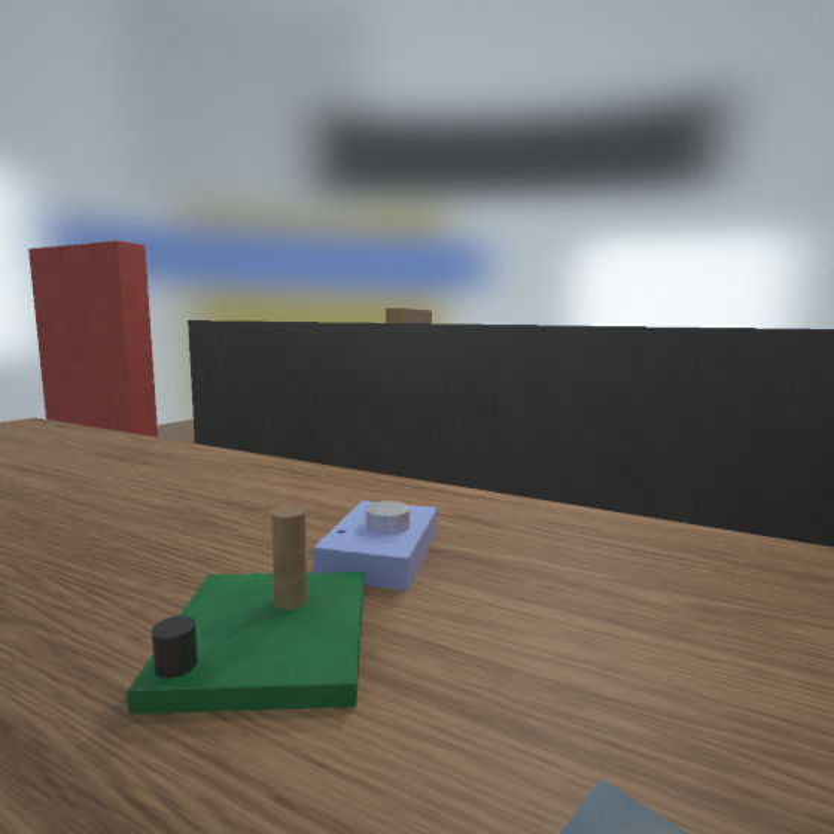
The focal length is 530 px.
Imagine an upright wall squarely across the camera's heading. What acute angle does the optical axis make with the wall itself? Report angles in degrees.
80

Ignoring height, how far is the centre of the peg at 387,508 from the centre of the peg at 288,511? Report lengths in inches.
4

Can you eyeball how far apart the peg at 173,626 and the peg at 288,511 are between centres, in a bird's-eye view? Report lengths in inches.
3

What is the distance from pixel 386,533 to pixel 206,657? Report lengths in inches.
6

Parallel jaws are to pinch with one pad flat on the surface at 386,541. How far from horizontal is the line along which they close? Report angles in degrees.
88

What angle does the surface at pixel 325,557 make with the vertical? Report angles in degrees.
1

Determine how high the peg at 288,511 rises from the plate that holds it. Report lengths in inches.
2

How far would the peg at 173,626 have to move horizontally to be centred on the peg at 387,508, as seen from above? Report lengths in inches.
7

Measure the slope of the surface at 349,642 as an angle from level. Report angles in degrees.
0

